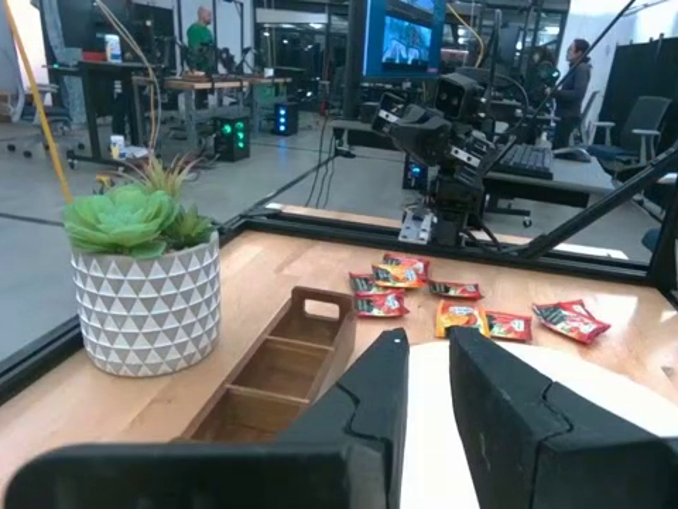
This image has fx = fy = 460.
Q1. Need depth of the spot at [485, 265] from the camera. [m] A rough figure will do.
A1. 0.76 m.

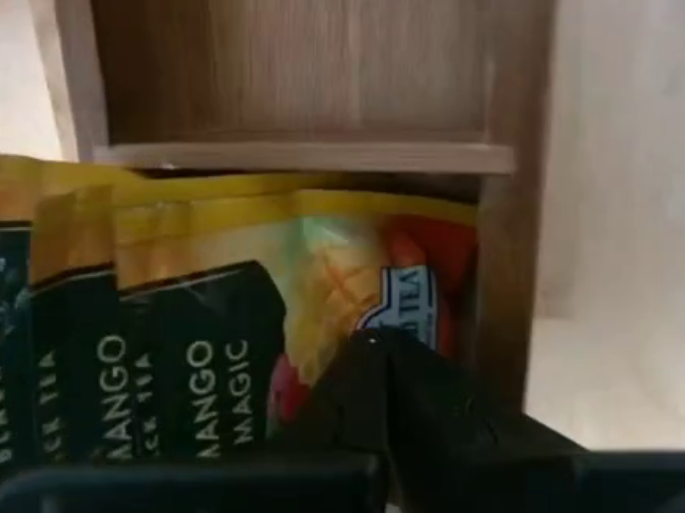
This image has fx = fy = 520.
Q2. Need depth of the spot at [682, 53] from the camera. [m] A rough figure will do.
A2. 0.10 m.

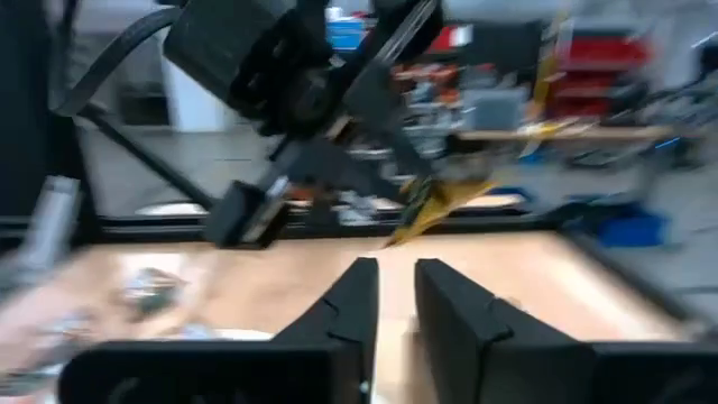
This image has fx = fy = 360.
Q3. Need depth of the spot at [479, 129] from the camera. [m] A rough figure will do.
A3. 1.95 m.

